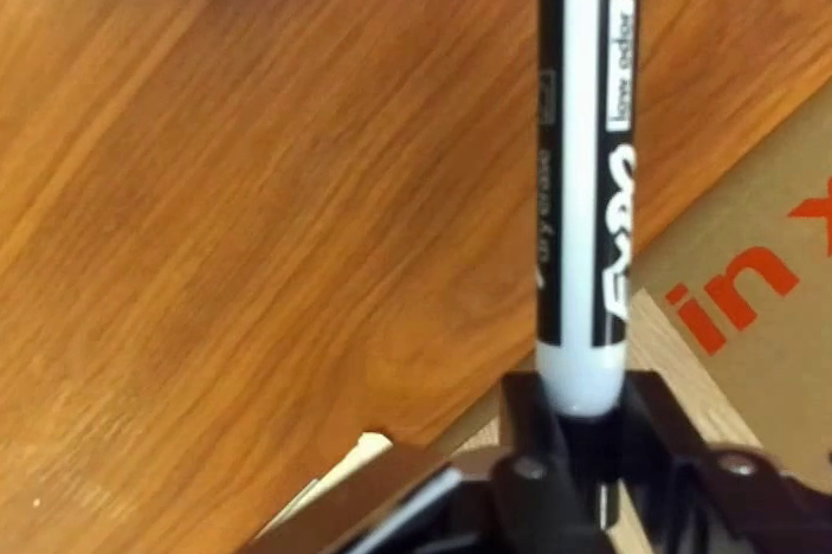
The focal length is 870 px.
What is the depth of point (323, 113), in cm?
23.2
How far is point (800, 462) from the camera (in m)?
0.220
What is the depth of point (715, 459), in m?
0.130
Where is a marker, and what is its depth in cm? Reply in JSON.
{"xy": [588, 165], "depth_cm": 14.3}
